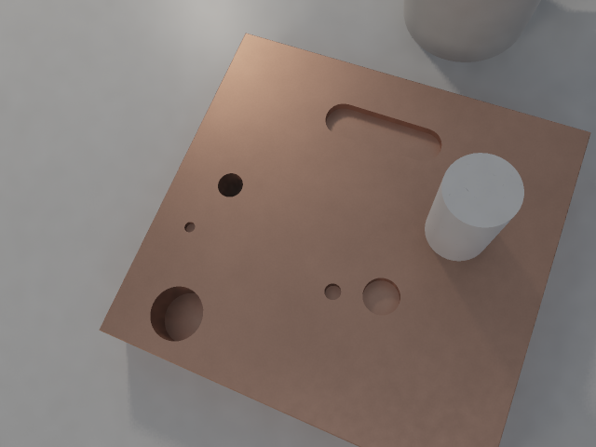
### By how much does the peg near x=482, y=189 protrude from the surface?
0.057 m

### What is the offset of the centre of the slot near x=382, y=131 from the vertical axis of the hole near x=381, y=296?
0.087 m

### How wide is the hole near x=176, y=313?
0.027 m

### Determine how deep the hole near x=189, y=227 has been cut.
0.003 m

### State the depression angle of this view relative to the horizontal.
72 deg

